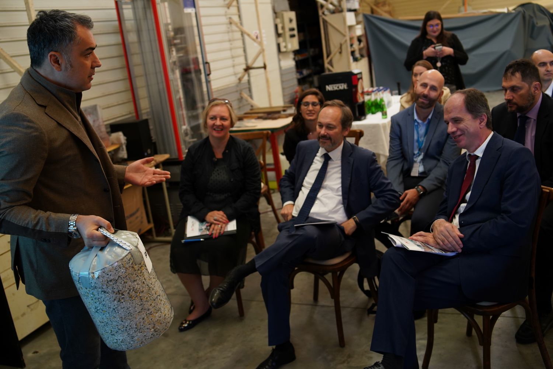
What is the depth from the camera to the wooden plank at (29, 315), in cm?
324.6
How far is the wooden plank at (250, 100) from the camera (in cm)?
711.7
